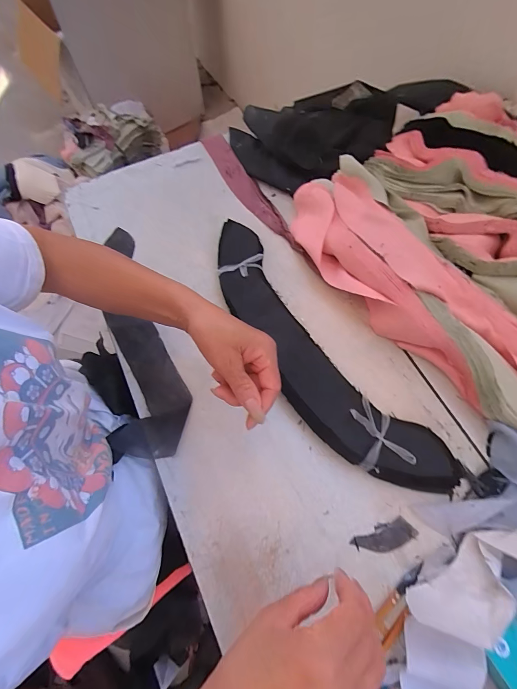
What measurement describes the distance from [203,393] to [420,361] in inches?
10.98

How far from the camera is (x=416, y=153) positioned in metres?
0.490

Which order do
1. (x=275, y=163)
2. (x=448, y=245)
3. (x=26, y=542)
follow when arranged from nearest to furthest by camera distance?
1. (x=26, y=542)
2. (x=448, y=245)
3. (x=275, y=163)

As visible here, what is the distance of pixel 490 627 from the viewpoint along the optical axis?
27.2 centimetres

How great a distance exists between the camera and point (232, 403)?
1.018 feet

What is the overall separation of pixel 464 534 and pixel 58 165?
1.228 metres

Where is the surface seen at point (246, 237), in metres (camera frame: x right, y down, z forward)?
(-0.017, -0.155, 0.476)

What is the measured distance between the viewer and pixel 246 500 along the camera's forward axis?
0.368 metres

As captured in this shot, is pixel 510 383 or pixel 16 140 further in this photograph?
pixel 16 140

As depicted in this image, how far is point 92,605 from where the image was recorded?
0.341 meters

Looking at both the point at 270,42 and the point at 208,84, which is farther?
the point at 208,84

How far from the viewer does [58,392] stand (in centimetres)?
27.1

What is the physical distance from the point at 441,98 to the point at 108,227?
55.7 centimetres

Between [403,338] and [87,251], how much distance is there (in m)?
0.379

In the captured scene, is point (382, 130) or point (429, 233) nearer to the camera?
point (429, 233)

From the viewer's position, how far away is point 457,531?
34.0 cm

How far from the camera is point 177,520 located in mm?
358

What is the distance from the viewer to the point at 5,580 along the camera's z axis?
182 mm

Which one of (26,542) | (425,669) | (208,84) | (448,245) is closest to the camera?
(26,542)

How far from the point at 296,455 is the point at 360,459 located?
72 mm

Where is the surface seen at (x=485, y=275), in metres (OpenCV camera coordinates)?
(0.289, -0.087, 0.418)

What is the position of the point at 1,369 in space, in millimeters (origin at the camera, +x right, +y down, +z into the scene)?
(-178, 17, 228)

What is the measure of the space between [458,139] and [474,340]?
293 mm
